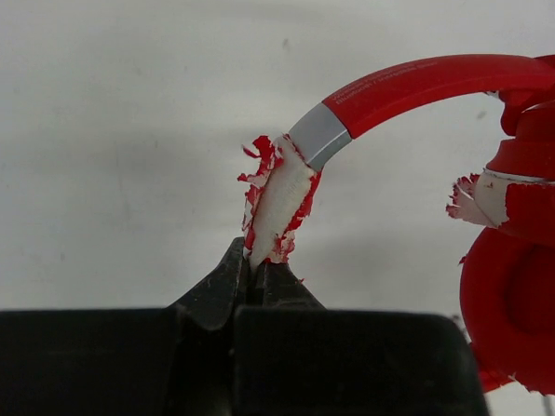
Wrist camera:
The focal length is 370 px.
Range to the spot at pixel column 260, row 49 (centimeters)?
29.6 centimeters

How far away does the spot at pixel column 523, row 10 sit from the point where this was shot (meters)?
0.334 meters

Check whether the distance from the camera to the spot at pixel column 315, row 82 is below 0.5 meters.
yes

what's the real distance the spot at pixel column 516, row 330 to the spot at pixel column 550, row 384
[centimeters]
2.1 centimeters

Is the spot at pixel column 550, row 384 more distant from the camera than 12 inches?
no

